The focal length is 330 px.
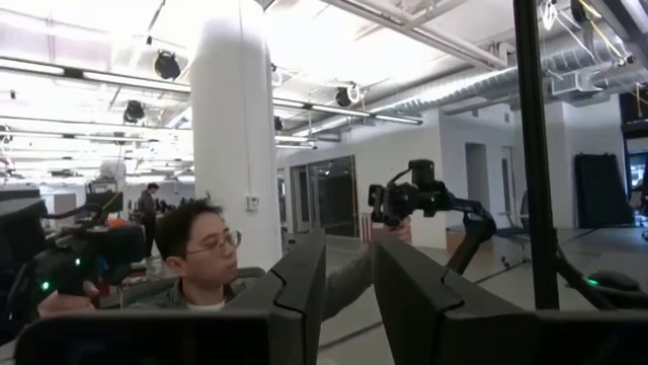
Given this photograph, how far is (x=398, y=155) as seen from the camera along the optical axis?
5468 millimetres

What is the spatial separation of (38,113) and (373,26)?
184.14 inches

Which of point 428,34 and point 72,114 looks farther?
point 72,114

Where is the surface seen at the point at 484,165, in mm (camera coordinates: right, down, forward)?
(2656, -289, 5351)

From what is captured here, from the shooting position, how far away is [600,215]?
4.753m

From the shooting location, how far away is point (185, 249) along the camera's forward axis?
787 mm

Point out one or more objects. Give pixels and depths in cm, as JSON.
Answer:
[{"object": "person", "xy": [203, 265], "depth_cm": 79.3}]

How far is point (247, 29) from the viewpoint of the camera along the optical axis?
280.3 cm

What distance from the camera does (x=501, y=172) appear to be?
5369 mm

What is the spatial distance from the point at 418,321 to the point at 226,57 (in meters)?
2.976

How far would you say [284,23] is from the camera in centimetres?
330.1

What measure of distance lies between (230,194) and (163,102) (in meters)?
2.920

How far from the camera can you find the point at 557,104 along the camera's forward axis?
196.21 inches

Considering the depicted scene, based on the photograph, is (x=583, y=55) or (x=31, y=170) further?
(x=31, y=170)

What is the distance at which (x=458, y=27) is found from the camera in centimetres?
354.8

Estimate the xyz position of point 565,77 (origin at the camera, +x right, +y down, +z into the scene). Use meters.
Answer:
(3.290, -1.433, 4.388)

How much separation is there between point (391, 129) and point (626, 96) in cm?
343.3
